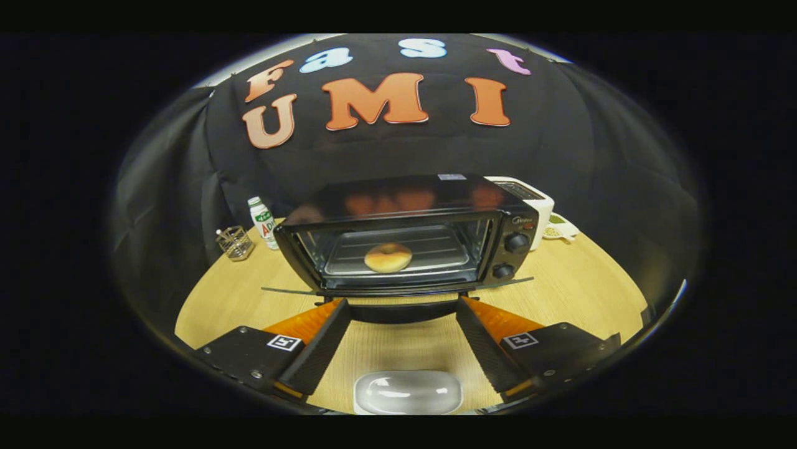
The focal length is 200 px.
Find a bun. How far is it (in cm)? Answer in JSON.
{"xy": [388, 257], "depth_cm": 31.7}
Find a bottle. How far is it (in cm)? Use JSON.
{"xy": [258, 211], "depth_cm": 47.0}
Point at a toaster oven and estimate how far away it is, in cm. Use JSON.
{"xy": [466, 220], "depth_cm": 25.3}
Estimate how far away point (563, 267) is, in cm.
38.7
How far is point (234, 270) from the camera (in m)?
0.441
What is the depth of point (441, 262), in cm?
33.8
